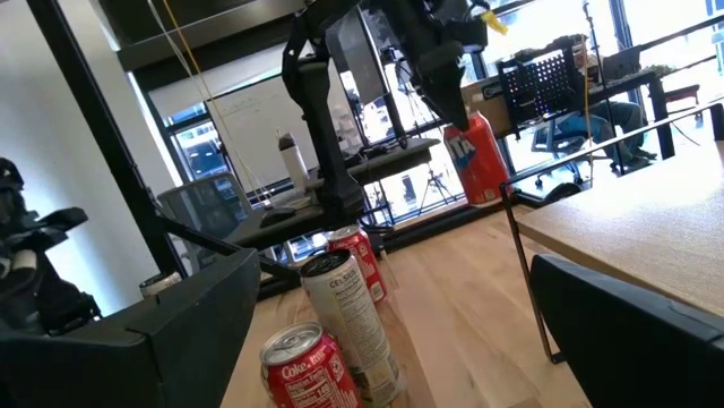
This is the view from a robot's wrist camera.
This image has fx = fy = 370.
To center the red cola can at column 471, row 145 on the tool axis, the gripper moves 4.8 inches right and 1.7 inches down.
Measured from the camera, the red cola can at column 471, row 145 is 19.2 inches away.
